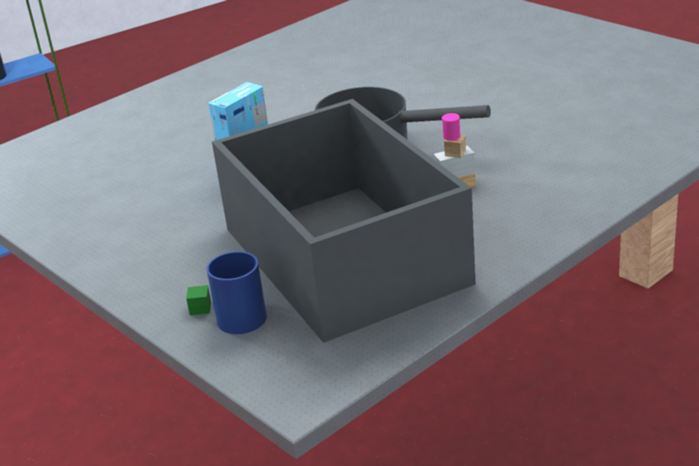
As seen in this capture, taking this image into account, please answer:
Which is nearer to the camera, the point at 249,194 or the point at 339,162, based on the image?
the point at 249,194

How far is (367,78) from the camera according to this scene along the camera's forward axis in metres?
2.386

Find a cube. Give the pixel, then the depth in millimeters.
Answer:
(455, 147), 1893 millimeters

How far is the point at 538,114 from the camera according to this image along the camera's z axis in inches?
85.13

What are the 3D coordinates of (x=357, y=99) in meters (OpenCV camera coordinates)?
(0.015, -0.257, 2.131)

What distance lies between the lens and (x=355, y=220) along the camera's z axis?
1.883 m

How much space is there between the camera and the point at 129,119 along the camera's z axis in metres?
2.320

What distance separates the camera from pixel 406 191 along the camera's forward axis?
1789 millimetres

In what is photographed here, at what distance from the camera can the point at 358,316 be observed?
1614 millimetres

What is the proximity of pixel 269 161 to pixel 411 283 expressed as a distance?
378 millimetres

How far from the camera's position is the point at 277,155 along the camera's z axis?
1.868 metres

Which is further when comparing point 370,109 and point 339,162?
point 370,109

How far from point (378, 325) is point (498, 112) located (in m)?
0.716

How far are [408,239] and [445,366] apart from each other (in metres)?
1.456

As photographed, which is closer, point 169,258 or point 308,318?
point 308,318

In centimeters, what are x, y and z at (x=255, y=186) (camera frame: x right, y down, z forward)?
(-14.2, -7.0, 166.9)

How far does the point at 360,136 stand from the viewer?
74.53 inches

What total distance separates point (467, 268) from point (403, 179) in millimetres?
203
